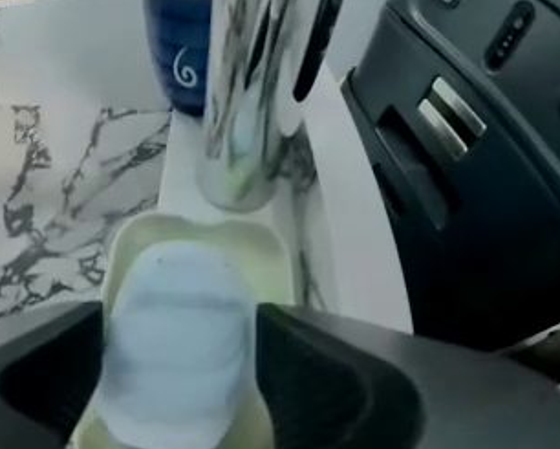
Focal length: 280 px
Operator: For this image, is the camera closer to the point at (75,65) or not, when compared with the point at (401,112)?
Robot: yes
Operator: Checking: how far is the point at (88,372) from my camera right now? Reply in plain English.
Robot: The point at (88,372) sits about 8.5cm away.
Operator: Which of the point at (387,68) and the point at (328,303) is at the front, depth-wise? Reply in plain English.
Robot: Pretty sure it's the point at (328,303).
